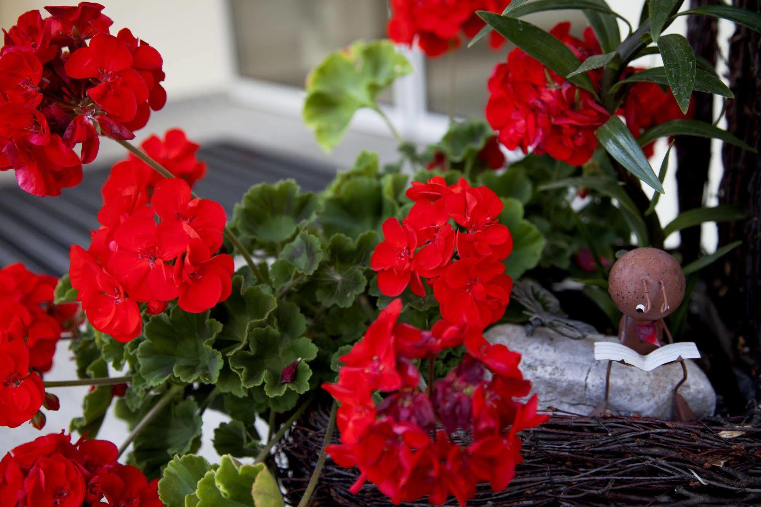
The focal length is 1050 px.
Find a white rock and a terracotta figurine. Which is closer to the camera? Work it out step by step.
White rock: pixel (585, 377), depth ≈ 66.6 cm
Terracotta figurine: pixel (647, 309), depth ≈ 60.3 cm
Compare the depths: 60.3 < 66.6
Closer to the camera: terracotta figurine
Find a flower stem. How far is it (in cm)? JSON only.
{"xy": [169, 175], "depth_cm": 63.0}
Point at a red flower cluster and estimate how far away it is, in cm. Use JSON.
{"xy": [418, 412], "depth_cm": 50.1}
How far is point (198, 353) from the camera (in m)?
0.675
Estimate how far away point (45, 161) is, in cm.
58.5
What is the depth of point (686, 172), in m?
0.809
